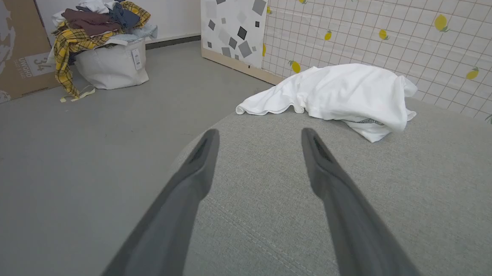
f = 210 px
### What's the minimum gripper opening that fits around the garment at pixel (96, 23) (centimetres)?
The garment at pixel (96, 23): about 10.3 cm.

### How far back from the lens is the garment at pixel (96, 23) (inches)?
I'd say 35.6 in.

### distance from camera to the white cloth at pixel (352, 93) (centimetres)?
Roughly 32.8 cm from the viewpoint.

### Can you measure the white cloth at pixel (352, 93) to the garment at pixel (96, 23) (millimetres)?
Around 1112 mm.

